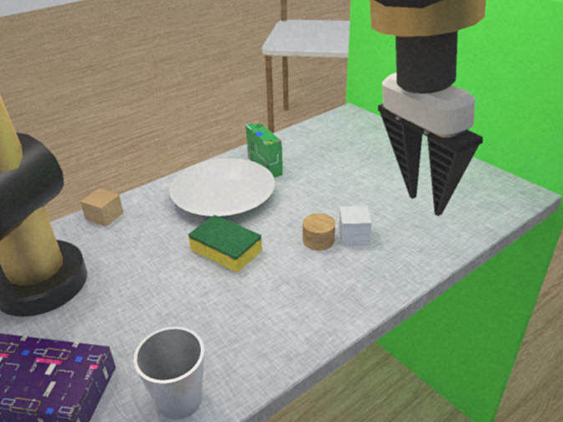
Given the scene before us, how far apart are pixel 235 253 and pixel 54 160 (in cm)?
26.9

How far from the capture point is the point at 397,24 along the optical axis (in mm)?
342

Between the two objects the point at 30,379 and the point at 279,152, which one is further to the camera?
the point at 279,152

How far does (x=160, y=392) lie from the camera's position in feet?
1.754

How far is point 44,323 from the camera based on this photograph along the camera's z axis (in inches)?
27.24

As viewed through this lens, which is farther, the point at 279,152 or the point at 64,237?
the point at 279,152

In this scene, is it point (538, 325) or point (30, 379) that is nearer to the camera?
point (30, 379)

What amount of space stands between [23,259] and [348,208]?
1.508ft

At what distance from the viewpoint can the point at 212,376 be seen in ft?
2.035

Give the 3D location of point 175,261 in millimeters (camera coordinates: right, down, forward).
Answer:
(-158, 75, 786)

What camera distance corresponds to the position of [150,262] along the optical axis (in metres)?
0.786

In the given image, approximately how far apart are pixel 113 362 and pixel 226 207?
1.117ft

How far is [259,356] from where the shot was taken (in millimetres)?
642

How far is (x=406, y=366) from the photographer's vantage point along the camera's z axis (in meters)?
1.448

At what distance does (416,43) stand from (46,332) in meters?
0.576

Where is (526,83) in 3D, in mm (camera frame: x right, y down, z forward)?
(397, -207, 869)

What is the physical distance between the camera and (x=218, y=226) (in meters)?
0.801
